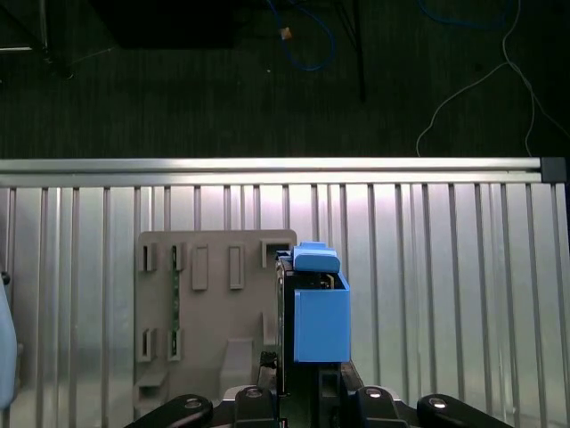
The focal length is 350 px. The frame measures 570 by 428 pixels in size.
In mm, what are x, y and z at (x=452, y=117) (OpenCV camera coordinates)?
(650, -392, 1357)

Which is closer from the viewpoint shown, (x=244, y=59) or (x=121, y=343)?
(x=121, y=343)

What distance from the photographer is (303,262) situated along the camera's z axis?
0.415ft

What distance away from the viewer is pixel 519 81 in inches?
54.93

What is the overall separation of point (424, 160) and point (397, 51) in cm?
105.3

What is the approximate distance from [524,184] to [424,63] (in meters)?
1.03

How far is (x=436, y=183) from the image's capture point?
502 mm

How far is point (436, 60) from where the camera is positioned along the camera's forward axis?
4.489 ft

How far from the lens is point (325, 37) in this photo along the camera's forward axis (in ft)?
4.37

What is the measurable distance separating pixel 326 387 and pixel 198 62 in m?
1.36

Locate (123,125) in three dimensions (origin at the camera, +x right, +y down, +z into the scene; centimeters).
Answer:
(-57.8, -33.2, 124.8)

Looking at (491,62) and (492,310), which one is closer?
(492,310)

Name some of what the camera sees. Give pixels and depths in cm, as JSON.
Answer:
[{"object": "disk", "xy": [317, 308], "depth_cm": 11.9}, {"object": "grey fixture plate", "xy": [204, 312], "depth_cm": 45.4}]

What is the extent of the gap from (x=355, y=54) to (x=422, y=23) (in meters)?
0.31

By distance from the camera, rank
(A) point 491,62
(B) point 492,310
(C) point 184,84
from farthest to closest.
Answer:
1. (A) point 491,62
2. (C) point 184,84
3. (B) point 492,310

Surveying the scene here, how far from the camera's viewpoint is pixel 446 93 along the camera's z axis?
1.36m

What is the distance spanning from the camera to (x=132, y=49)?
126.6cm

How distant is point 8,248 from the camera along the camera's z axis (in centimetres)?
44.7
